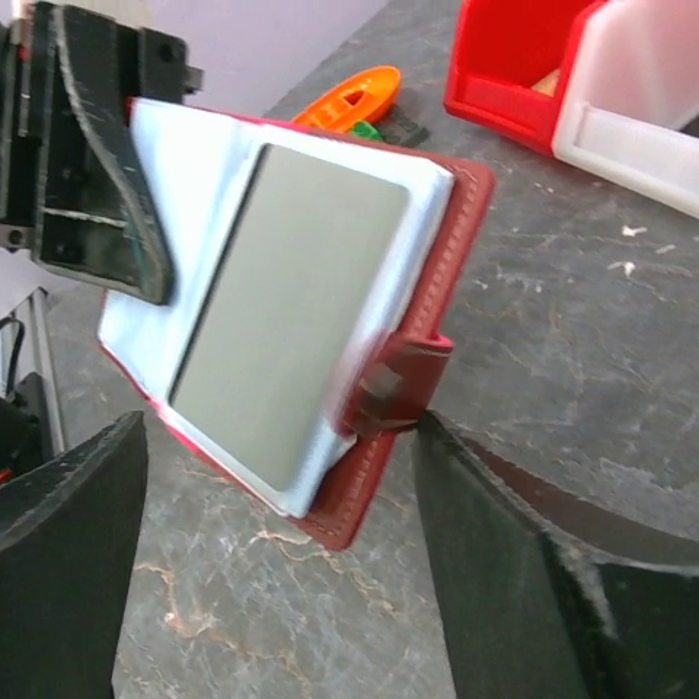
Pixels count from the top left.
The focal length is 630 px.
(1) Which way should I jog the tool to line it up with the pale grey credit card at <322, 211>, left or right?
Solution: Right, that's it.
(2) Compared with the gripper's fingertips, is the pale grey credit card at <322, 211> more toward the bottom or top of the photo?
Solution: The pale grey credit card at <322, 211> is closer to the top edge than the gripper's fingertips.
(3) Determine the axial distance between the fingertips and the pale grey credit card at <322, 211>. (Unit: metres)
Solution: Something like 0.054 metres.
